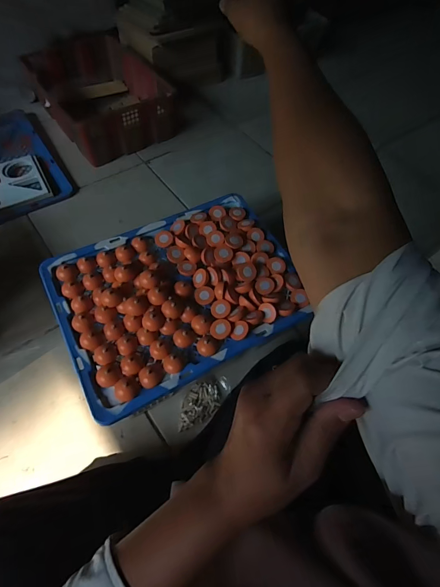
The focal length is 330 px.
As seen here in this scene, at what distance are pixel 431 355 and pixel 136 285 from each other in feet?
1.863

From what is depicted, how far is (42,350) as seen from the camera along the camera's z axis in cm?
74.5

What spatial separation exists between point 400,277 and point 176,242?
57.3cm

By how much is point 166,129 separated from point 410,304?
112.6cm

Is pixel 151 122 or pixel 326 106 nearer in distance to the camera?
pixel 326 106

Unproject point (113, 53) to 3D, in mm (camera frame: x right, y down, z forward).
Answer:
(-426, -957, 1275)

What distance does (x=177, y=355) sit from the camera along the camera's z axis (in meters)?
0.593

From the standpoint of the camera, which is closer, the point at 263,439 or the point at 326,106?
the point at 263,439

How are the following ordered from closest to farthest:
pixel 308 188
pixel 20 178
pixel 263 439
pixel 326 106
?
pixel 263 439, pixel 308 188, pixel 326 106, pixel 20 178

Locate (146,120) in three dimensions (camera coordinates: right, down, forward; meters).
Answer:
(-0.246, -0.571, 1.063)

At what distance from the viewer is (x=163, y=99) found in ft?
3.404

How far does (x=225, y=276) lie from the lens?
66.8 cm

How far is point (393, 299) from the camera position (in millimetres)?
188

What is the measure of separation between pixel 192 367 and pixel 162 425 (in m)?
0.260

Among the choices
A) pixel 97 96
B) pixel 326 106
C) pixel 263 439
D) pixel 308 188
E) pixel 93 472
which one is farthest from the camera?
pixel 97 96

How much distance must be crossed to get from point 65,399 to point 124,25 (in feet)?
4.479

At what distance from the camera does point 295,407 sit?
0.196 metres

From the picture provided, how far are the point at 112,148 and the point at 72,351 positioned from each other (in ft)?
2.437

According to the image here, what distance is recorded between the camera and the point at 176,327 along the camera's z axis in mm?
622

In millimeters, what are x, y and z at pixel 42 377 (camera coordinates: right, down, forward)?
(-386, 182, 719)

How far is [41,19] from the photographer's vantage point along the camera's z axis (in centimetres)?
111.0

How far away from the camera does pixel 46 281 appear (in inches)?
25.28

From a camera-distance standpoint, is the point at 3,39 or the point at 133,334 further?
the point at 3,39
